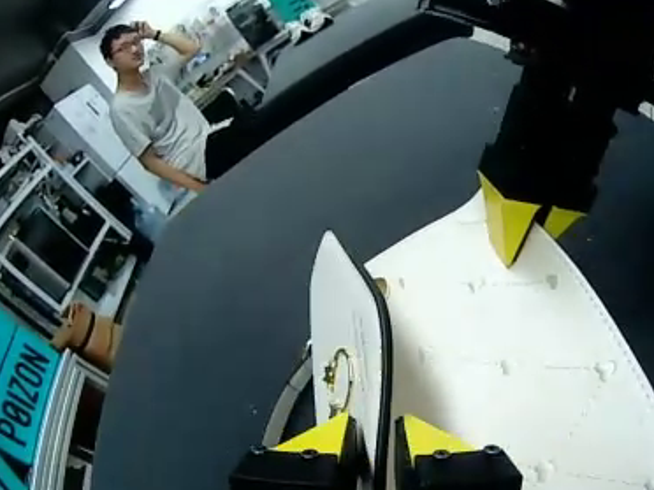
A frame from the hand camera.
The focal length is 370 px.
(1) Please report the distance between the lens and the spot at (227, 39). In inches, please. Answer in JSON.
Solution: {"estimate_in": 164.9}
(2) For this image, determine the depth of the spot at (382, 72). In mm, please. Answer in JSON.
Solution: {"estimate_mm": 601}
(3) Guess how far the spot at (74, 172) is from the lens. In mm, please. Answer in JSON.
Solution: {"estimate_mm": 3229}
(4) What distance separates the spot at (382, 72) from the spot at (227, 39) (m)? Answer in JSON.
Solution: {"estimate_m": 4.529}
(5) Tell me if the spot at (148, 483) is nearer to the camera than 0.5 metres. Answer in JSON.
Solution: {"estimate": true}
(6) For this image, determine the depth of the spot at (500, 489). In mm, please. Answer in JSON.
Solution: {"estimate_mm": 61}
